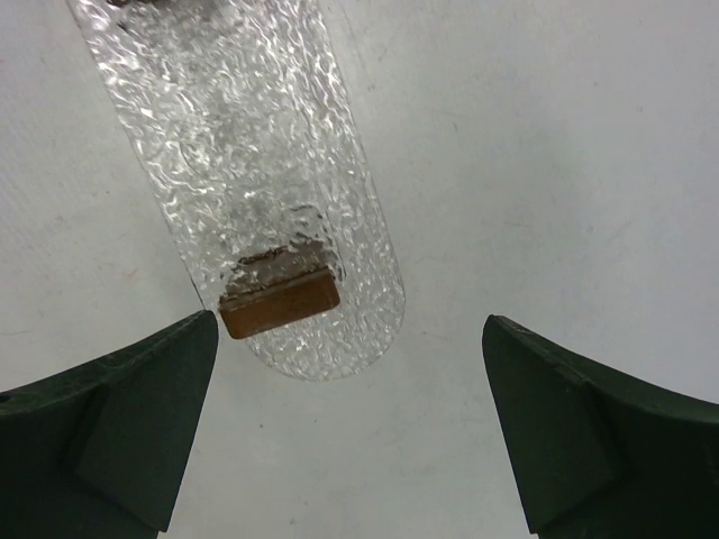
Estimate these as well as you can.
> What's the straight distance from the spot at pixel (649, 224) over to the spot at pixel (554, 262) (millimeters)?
approx. 77 mm
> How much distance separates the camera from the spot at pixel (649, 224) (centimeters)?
approx. 32.5 cm
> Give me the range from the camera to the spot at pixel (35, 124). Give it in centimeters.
approx. 25.1 cm
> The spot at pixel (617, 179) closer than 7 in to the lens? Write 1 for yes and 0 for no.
0
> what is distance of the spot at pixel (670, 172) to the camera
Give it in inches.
approx. 12.4 in
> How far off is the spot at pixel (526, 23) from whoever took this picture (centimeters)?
approx. 26.9 cm
